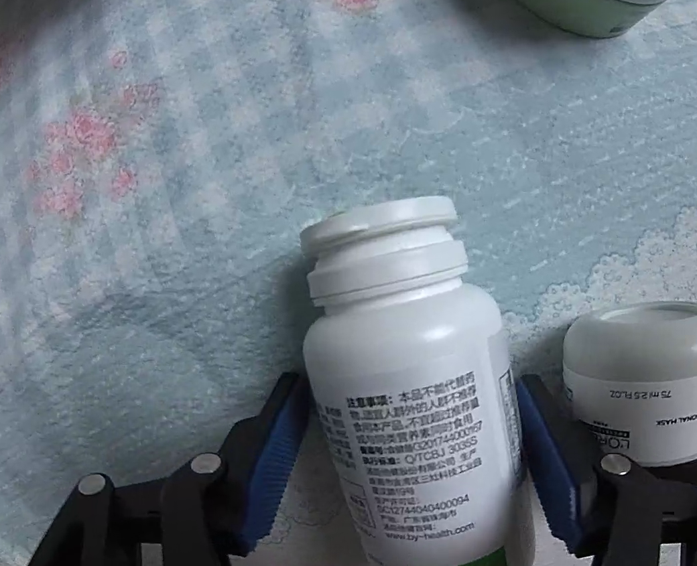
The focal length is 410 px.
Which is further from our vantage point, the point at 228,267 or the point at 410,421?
the point at 228,267

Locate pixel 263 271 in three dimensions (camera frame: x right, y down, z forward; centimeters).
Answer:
(-2.3, -0.3, 11.0)

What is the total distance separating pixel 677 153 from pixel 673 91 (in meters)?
0.025

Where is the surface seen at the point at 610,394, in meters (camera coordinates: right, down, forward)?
(0.060, 0.027, 0.080)

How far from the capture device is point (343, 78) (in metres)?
0.106

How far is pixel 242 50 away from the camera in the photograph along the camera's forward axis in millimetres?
106

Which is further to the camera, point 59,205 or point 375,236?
point 59,205

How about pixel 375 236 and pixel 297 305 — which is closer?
pixel 375 236

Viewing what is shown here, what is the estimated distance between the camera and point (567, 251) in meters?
0.107

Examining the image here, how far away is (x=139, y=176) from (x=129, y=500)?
0.287ft

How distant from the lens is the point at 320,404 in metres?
0.087

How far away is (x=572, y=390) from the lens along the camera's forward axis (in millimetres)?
92

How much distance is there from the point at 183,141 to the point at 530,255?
10.5 centimetres

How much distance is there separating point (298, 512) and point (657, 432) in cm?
10.5

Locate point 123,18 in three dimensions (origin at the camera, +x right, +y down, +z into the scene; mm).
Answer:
(-82, -89, 106)

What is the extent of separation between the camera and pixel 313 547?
117 millimetres

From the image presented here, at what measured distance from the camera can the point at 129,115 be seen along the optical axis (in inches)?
4.27

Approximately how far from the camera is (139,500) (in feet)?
0.236

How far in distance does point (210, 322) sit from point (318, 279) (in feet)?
0.145

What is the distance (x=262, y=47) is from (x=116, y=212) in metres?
0.065

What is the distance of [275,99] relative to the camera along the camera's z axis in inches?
4.22
